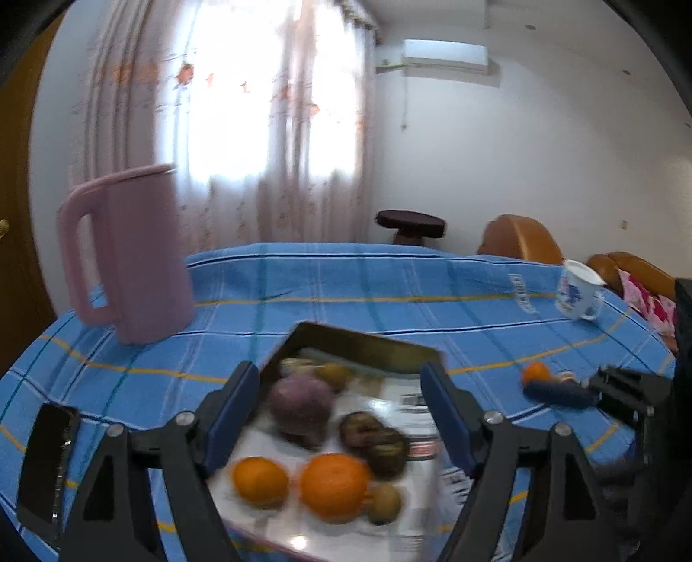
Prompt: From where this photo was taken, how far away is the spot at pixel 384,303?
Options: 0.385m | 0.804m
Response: 0.385m

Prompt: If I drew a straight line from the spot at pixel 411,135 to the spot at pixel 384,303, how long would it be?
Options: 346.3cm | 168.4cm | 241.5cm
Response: 241.5cm

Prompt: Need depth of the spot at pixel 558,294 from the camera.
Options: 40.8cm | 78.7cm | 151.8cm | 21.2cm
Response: 40.8cm

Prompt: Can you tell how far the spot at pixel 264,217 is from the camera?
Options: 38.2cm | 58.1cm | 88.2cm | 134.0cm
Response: 134.0cm

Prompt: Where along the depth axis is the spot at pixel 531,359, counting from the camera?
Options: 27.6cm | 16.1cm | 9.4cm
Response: 27.6cm

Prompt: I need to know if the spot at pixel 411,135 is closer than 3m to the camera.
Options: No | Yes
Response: Yes

